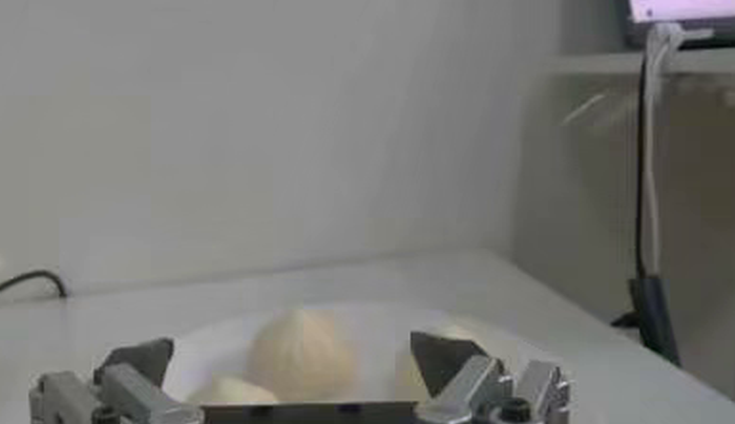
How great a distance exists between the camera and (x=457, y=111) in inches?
31.79

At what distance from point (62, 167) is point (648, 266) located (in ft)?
2.003

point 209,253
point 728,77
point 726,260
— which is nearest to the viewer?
point 728,77

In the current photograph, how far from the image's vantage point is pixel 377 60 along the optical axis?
2.488ft

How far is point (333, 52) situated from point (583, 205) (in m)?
0.403

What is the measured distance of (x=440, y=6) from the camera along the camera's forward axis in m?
0.774

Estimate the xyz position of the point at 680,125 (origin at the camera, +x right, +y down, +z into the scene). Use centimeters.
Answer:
(34.2, -9.6, 75.1)

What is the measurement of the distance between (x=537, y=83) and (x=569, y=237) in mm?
215

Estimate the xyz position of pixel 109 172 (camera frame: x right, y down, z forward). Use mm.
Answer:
(-287, -44, 669)

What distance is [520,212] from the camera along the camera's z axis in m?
0.866

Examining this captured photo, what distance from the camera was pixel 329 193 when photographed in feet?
2.510

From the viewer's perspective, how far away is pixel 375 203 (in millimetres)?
790

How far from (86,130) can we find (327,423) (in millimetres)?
595

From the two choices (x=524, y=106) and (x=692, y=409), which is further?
(x=524, y=106)

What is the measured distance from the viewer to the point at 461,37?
0.791m

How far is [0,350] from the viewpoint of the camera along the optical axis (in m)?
0.543

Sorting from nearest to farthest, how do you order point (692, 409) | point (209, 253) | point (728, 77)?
point (692, 409) → point (728, 77) → point (209, 253)

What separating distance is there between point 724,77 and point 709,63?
0.026m

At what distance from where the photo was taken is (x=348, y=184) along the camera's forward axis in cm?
77.2

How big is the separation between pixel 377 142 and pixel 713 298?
45.1 cm

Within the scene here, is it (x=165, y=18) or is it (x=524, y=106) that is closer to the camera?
(x=165, y=18)

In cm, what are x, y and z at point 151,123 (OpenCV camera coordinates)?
(-24.1, -9.9, 67.7)
